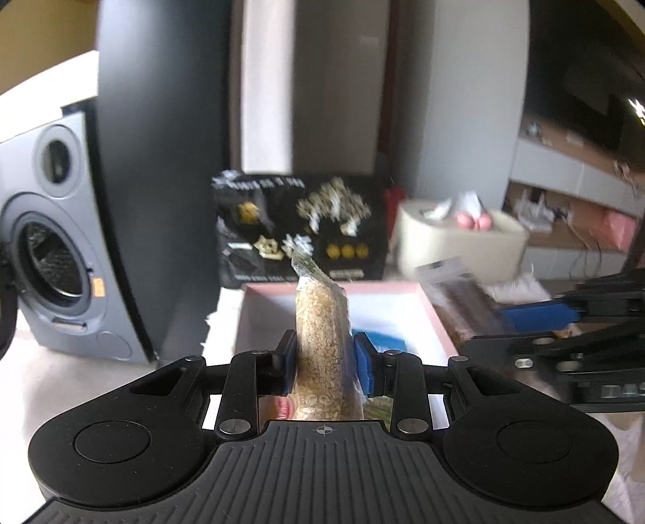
### quick check: the spot at 508,275 or the spot at 332,414 closer to cam?
Closer: the spot at 332,414

### Camera distance of the spot at 306,66?
Somewhere near 0.706m.

### Compute the depth of the spot at 134,467 in camera coordinates.
0.041m, roughly.

